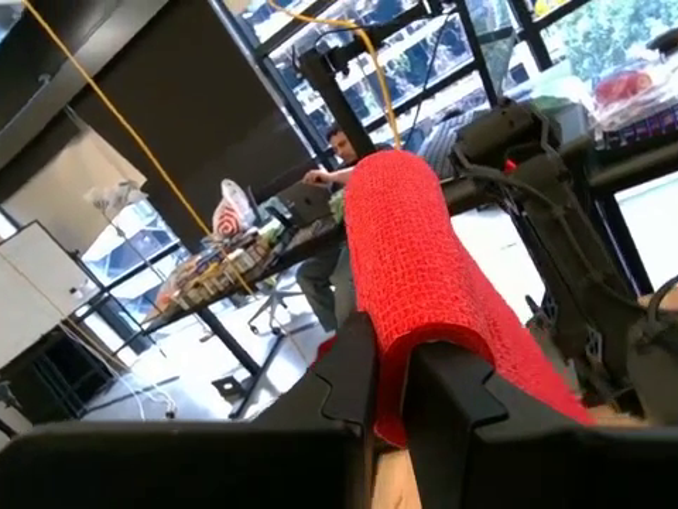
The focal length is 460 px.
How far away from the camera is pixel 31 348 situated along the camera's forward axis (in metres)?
4.355

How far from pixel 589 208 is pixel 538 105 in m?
0.284

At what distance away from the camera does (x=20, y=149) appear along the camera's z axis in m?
4.156

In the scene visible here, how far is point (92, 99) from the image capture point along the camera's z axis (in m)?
3.781

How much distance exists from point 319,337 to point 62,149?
3000 mm

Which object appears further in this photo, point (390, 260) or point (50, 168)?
point (50, 168)

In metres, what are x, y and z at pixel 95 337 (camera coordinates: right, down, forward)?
(-2.576, 0.875, 4.800)

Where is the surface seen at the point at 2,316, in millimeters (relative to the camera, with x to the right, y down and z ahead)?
(-3033, 553, 4075)

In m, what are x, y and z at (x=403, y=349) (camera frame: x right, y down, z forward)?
(0.013, 0.019, 0.089)

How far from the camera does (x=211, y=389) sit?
360.5cm

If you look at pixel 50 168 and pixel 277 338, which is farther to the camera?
pixel 50 168

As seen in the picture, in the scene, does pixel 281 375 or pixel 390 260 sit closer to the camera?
pixel 390 260

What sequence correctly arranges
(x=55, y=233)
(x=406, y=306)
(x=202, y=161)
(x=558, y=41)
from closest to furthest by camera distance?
(x=406, y=306) → (x=558, y=41) → (x=202, y=161) → (x=55, y=233)

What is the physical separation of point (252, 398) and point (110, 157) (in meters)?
2.564

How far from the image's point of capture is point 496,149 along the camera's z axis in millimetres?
461

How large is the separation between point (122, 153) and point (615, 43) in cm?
382.3

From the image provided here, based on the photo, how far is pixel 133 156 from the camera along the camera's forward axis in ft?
12.866

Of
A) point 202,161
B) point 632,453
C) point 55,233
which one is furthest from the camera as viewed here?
point 55,233

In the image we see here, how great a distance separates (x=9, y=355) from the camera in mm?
4009

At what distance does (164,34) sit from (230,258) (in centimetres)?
200.3

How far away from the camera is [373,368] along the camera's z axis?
7.5cm

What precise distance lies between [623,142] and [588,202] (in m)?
0.126

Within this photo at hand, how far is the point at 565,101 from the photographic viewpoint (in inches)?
39.94
